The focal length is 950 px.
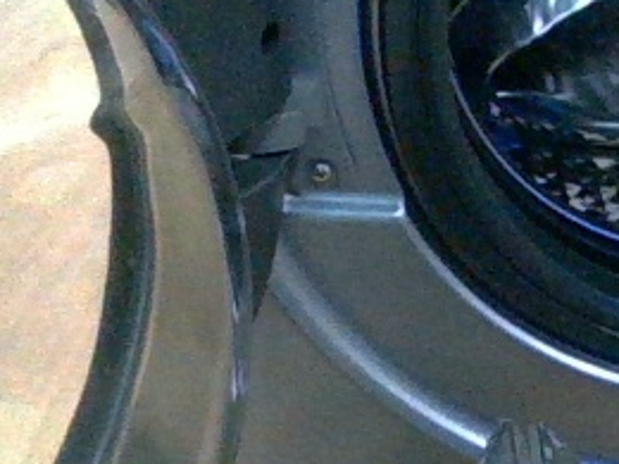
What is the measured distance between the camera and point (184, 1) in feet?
1.00

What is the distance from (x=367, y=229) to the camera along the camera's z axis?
43.3cm

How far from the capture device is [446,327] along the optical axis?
45.9 cm

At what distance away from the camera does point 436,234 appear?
44.0cm

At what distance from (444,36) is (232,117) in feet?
0.33

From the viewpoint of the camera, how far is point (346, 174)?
1.389 feet

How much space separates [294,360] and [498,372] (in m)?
0.10

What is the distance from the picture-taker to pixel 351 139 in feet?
1.36

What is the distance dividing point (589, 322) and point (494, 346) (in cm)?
5.0

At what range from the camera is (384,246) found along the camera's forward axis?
1.435 feet

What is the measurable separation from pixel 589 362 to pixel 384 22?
8.00 inches

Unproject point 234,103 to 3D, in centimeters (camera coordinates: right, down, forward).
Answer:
(-2.5, -4.5, 34.4)

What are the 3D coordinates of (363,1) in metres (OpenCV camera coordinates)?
(0.022, -0.091, 0.382)

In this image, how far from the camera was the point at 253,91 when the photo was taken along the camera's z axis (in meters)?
0.35

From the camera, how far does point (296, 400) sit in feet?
1.60

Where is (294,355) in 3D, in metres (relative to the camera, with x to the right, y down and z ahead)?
(-0.007, 0.061, 0.472)
